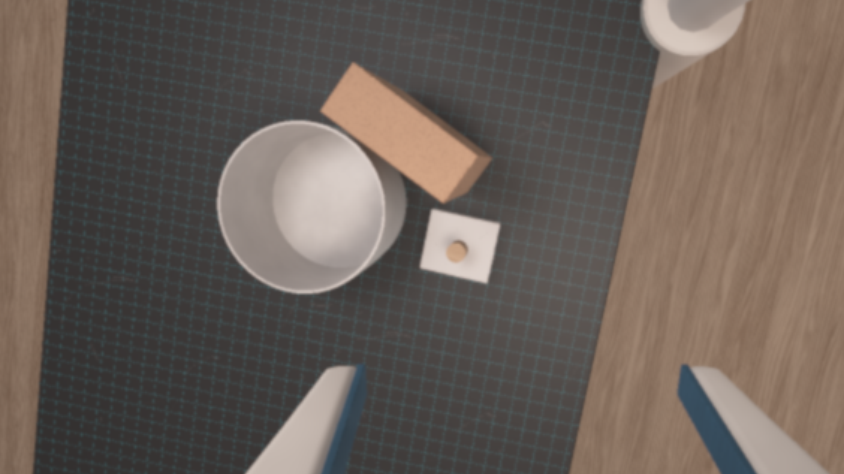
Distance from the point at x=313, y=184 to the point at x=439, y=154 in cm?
Around 22.8 centimeters
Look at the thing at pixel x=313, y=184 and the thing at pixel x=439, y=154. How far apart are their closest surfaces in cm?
Around 1.3 centimeters
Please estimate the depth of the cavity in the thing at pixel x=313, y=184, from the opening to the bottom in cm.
Around 10.1 centimeters
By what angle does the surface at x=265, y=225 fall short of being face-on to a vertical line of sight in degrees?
Around 87 degrees
